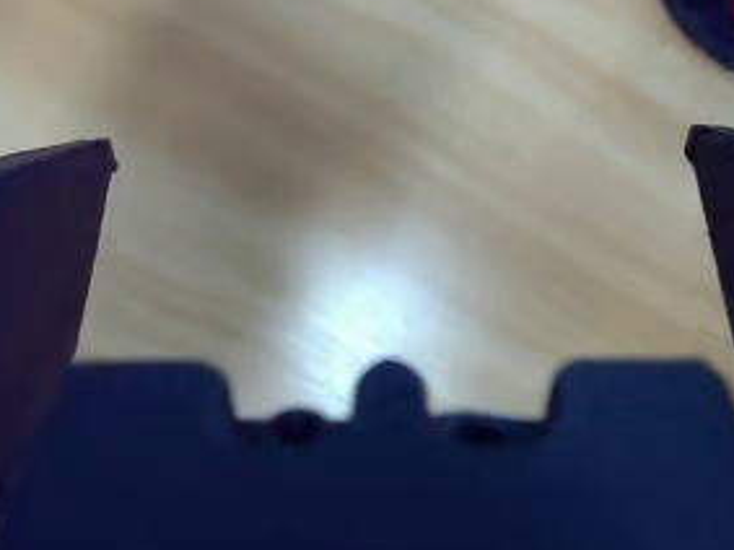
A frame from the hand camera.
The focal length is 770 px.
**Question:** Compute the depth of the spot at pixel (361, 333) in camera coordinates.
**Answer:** Somewhere near 29.9 cm.

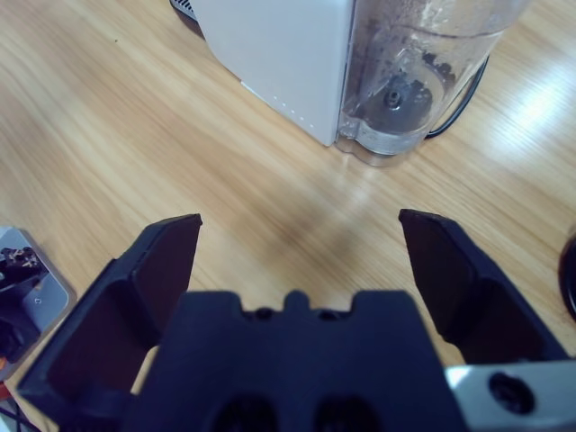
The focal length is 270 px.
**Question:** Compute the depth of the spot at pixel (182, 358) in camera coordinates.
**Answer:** Somewhere near 4.6 cm.

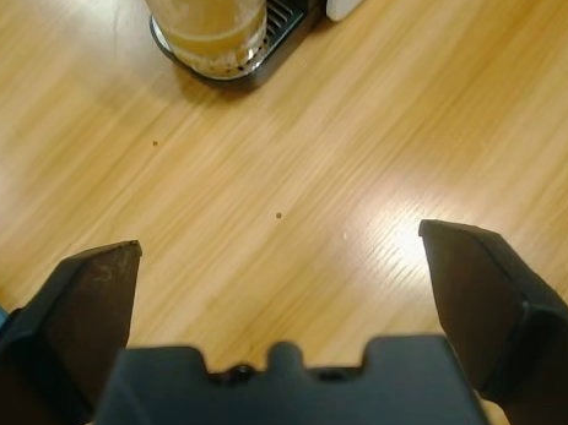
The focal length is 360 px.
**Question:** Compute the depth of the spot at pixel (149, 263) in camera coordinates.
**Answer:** Somewhere near 23.4 cm.

